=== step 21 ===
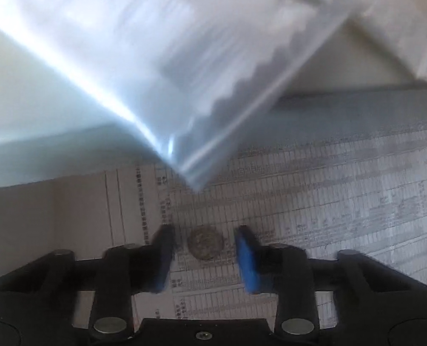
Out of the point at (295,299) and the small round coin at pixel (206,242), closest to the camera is the point at (295,299).
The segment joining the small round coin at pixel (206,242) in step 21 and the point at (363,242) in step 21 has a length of 10.7 cm.
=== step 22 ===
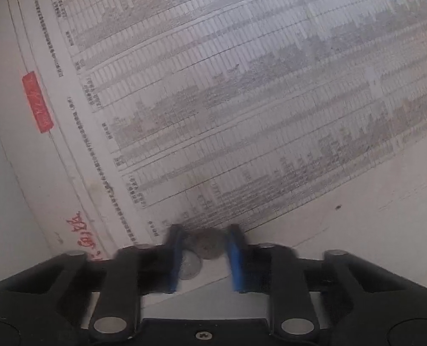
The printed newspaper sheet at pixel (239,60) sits 16.1 cm from the camera.
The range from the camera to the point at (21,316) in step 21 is 5.8 cm.
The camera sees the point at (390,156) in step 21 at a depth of 20.7 cm.
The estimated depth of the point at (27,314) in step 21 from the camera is 5.9 cm.
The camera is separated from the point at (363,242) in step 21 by 19.6 cm.
